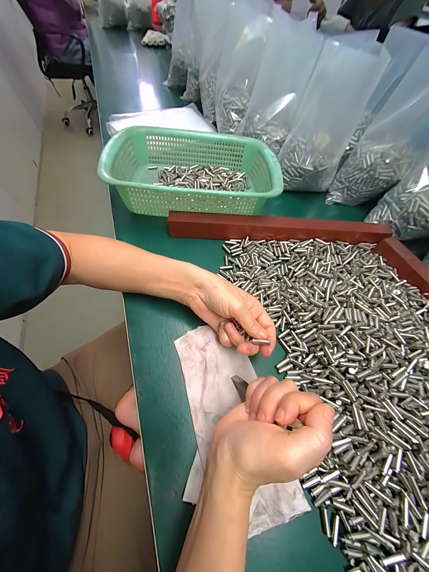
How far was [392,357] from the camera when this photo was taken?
0.763 feet

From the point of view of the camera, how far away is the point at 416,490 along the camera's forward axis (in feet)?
0.621

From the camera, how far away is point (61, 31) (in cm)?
135.8

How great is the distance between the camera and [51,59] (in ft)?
4.914

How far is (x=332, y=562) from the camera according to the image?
1.258 ft

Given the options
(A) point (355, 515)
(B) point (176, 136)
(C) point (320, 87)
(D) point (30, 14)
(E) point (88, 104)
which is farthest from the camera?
(E) point (88, 104)

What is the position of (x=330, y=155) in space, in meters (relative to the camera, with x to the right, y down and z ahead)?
(0.230, -0.260, 0.393)

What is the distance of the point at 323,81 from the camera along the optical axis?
0.334 meters

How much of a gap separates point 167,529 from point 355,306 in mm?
317

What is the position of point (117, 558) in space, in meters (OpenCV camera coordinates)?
(-0.143, 0.402, 0.291)

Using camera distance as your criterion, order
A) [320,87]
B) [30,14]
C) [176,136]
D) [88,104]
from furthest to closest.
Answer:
[88,104] > [30,14] > [176,136] > [320,87]

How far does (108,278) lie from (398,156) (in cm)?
55.0

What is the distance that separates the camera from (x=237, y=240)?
1.185ft

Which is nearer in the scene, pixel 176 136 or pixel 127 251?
pixel 127 251

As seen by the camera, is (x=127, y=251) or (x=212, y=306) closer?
(x=212, y=306)

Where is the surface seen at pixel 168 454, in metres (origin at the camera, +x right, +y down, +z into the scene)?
(-0.047, 0.174, 0.203)

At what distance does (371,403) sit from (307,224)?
10.74 inches

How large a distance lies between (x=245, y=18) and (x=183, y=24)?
0.237m

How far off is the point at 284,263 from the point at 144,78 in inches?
58.41

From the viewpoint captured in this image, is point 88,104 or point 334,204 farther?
point 88,104

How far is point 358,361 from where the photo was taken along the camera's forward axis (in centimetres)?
23.2

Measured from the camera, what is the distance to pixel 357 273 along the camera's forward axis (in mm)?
323

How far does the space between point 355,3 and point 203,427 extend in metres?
1.698
